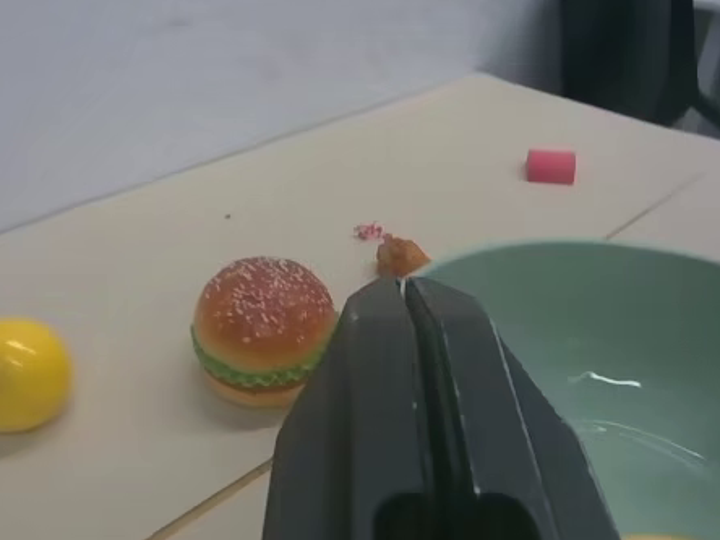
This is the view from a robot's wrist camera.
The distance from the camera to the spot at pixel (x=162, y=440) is 35.0 centimetres.
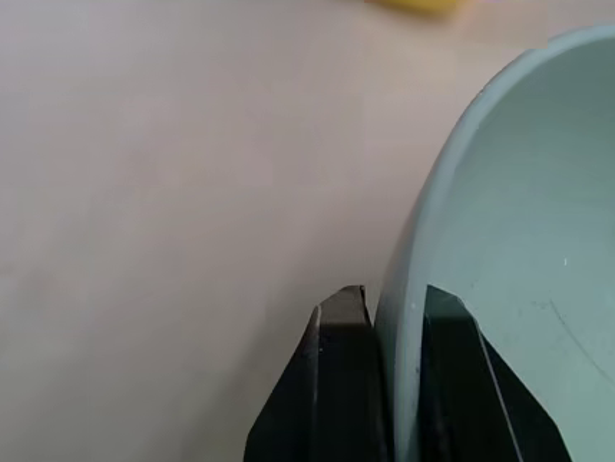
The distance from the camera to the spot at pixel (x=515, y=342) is 12.3 centimetres.
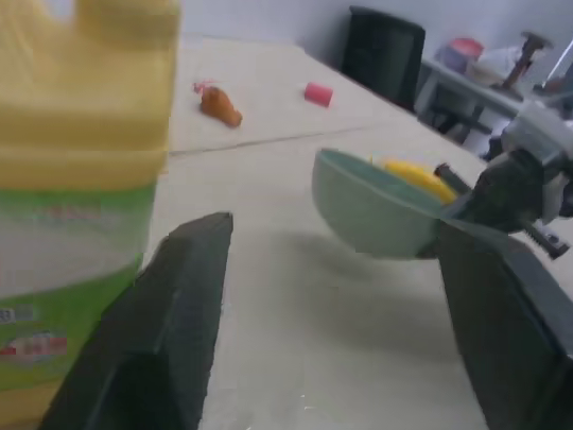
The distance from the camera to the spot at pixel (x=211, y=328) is 8.2 centimetres.
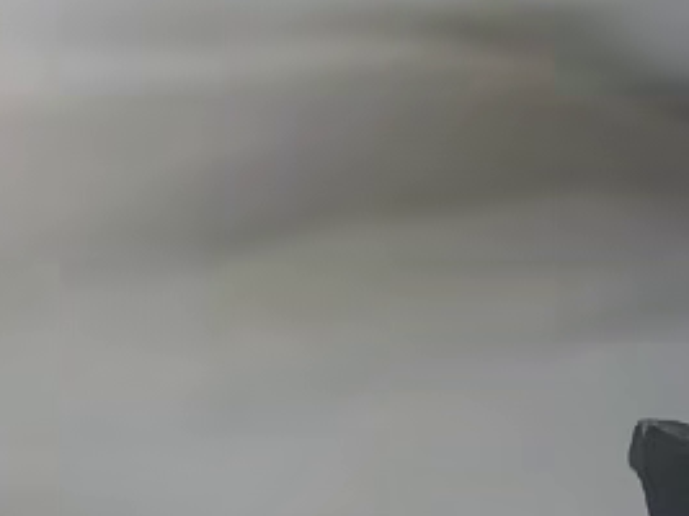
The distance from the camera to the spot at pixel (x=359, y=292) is 19.8 centimetres.
